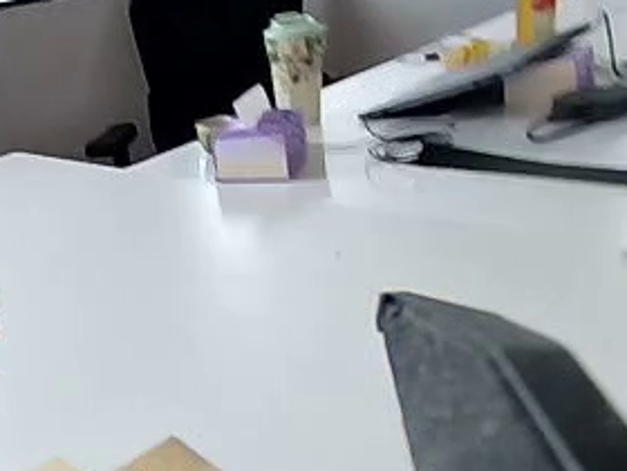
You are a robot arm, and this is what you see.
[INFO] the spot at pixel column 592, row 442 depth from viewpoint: 2.5 inches
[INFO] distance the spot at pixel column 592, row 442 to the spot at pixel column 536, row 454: 0.2 inches
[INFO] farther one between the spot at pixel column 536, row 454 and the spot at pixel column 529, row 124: The spot at pixel column 529, row 124
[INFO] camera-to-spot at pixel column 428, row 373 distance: 3.5 inches
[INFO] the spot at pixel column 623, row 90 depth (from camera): 34.7 inches
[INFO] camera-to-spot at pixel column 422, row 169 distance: 30.3 inches
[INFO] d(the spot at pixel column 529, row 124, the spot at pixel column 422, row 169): 7.1 inches
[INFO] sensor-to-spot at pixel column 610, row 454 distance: 2.5 inches
